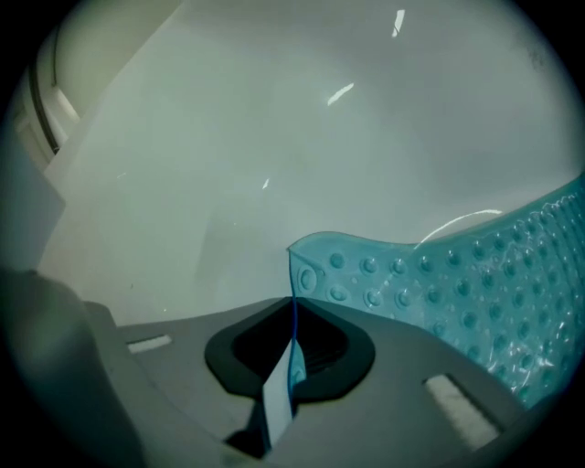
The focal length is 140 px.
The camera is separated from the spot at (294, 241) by 14 centimetres.
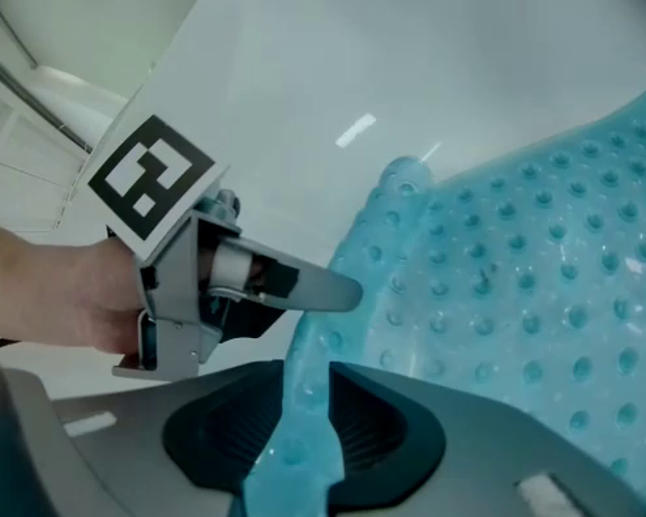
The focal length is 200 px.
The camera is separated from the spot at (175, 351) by 11 centimetres.
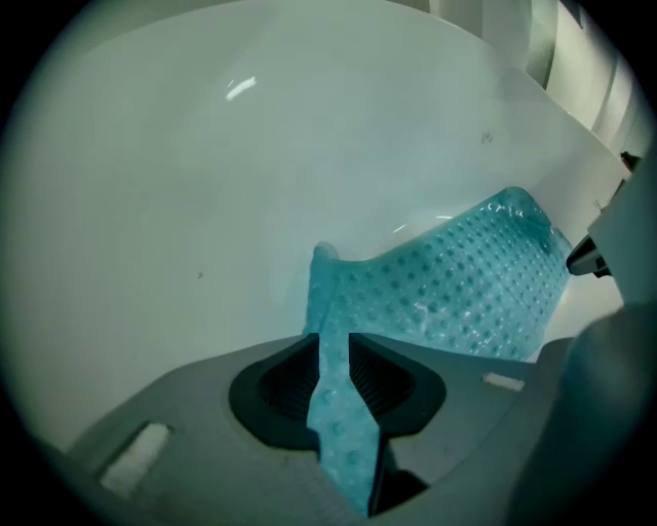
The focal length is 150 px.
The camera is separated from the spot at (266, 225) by 19 centimetres.
